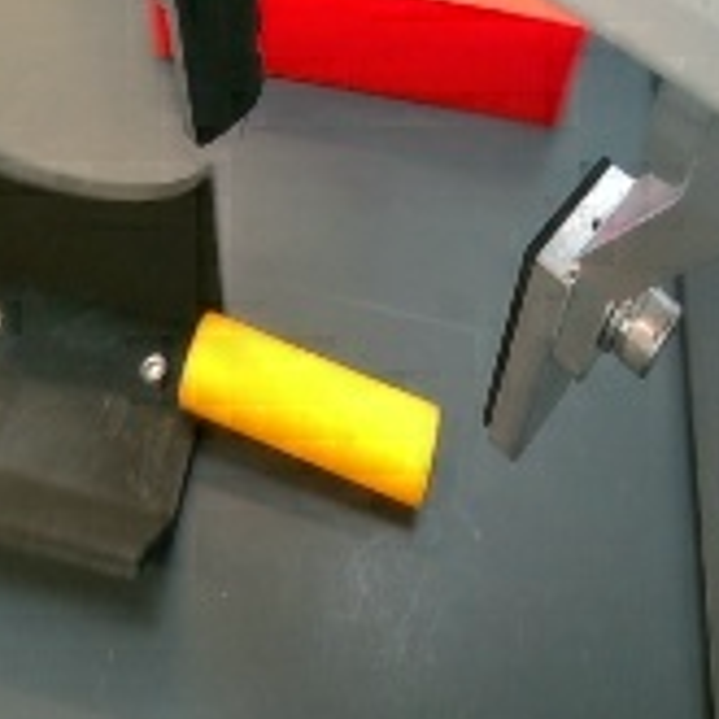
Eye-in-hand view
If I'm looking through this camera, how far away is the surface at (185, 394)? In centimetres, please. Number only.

26.4

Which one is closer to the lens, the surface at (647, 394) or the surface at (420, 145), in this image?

surface at (647, 394)

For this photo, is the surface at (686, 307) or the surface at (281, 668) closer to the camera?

surface at (281, 668)

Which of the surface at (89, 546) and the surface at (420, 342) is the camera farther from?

surface at (420, 342)

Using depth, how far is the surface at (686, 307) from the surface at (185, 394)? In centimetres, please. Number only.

23.4

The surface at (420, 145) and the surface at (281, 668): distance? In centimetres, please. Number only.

22.1

